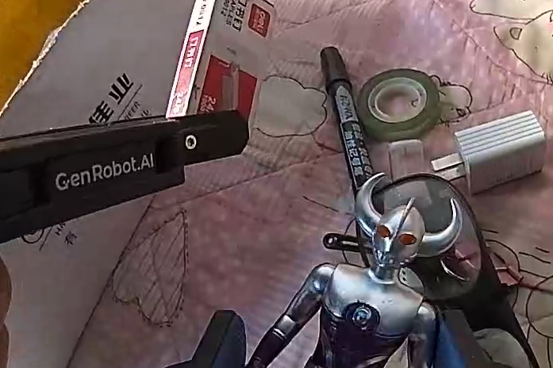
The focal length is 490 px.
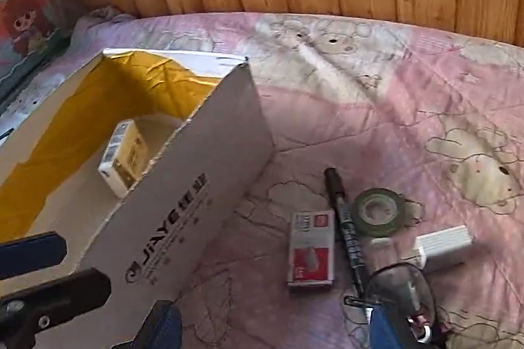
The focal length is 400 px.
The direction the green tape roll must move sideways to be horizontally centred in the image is left.
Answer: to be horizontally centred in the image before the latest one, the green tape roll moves left.
